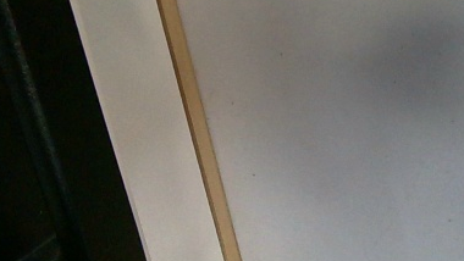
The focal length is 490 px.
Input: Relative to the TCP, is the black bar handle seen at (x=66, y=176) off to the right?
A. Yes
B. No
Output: B
